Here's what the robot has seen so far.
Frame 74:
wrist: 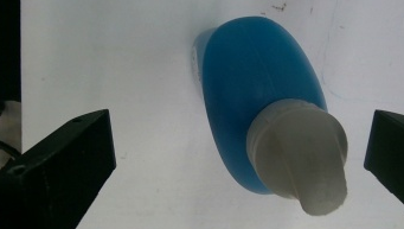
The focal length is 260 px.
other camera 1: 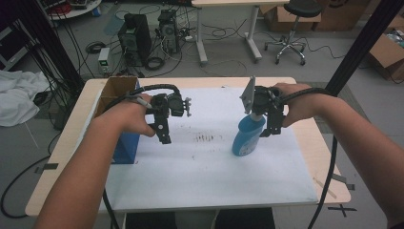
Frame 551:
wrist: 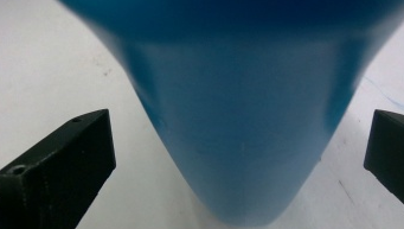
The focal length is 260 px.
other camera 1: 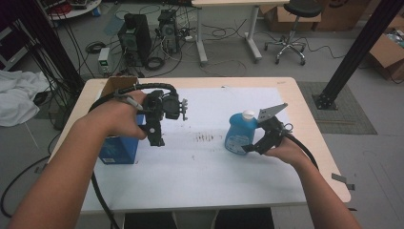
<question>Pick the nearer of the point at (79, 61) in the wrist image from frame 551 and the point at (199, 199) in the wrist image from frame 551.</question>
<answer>point at (199, 199) in the wrist image from frame 551</answer>
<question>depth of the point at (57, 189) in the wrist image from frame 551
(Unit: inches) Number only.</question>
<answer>2.7</answer>
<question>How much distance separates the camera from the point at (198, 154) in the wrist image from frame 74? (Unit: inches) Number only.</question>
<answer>11.2</answer>
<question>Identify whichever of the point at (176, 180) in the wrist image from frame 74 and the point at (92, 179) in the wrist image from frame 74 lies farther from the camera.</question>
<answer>point at (176, 180) in the wrist image from frame 74</answer>
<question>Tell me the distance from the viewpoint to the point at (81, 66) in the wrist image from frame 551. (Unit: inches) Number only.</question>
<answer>8.9</answer>
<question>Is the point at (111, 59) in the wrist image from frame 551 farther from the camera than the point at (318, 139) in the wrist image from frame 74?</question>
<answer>yes</answer>
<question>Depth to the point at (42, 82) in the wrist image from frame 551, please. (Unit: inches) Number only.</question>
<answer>8.8</answer>
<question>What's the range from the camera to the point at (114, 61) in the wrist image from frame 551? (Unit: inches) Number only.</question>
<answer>8.8</answer>
